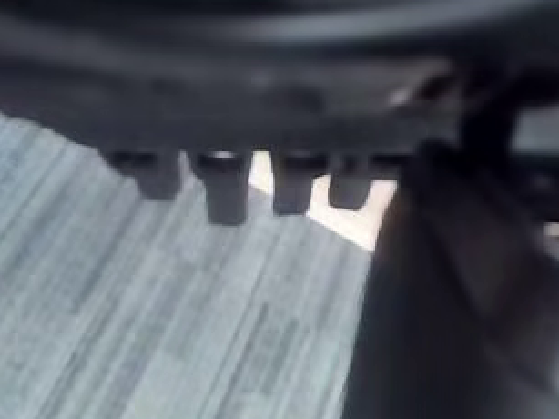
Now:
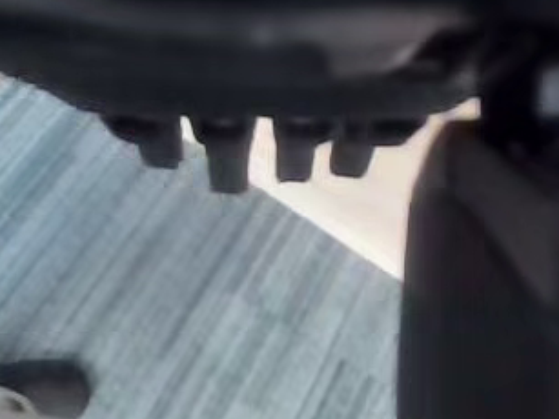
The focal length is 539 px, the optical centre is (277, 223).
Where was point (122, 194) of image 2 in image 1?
[22, 151]
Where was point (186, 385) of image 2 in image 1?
[103, 339]
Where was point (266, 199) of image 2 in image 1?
hidden
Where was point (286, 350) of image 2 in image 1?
[207, 297]
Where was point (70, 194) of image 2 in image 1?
out of view
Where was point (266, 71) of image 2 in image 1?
on the gripper
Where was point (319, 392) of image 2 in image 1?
[244, 336]
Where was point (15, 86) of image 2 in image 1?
out of view
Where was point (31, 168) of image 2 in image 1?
out of view
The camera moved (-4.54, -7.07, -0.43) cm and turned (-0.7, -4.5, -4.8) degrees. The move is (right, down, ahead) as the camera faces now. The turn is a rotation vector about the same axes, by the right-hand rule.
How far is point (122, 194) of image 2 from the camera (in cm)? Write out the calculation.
Same point in image 1: (22, 151)
Lens distortion: small
Corrected for the turn = (22, 151) rotated by (0.7, 4.5, 4.8) degrees = (78, 128)
Parallax in y = 128 − 194 = -66 px
Pixels from centre = 128 − 223 = -95 px
Depth = (focal length × move down − pixels from centre × move ahead) / parallax = (539 × (-7.07) − (-95) × (-0.43)) / (-66) = (-3810.73 − 40.85) / (-66) = -3851.58 / (-66) = 58.4 cm
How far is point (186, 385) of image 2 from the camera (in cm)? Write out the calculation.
Same point in image 1: (103, 339)
Lens distortion: small
Corrected for the turn = (103, 339) rotated by (0.7, 4.5, 4.8) degrees = (140, 317)
Parallax in y = 317 − 385 = -68 px
Pixels from centre = 317 − 223 = 94 px
Depth = (focal length × move down − pixels from centre × move ahead) / parallax = (539 × (-7.07) − 94 × (-0.43)) / (-68) = (-3810.73 − (-40.42)) / (-68) = -3770.31 / (-68) = 55.4 cm
